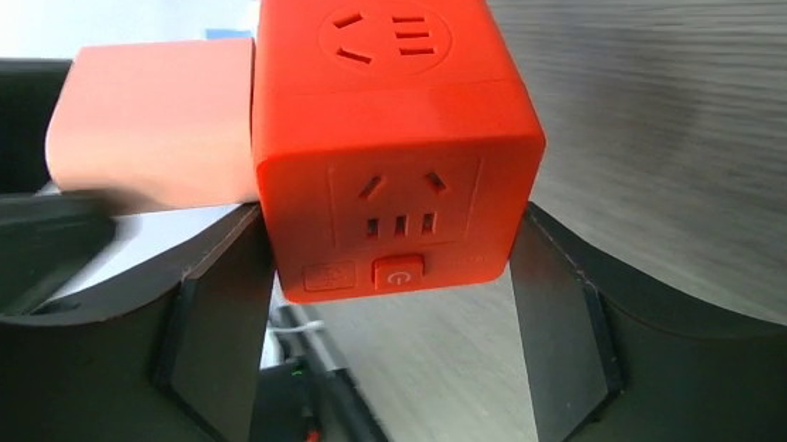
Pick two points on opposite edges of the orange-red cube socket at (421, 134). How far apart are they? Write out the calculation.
True size ~ 5.5 cm
Edges: (254, 149), (539, 125)
Size in the image = sqrt((539 - 254)**2 + (149 - 125)**2) = 286 px
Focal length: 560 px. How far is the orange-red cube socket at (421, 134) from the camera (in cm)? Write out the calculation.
Distance from the camera = focal length * true size / size in the image = 560 * 5.5 / 286 = 10.8 cm
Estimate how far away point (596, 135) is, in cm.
16.3
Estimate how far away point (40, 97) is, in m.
0.149
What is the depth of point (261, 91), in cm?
11.3
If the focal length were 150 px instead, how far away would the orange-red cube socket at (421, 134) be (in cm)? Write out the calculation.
Distance from the camera = focal length * true size / size in the image = 150 * 5.5 / 286 = 2.9 cm
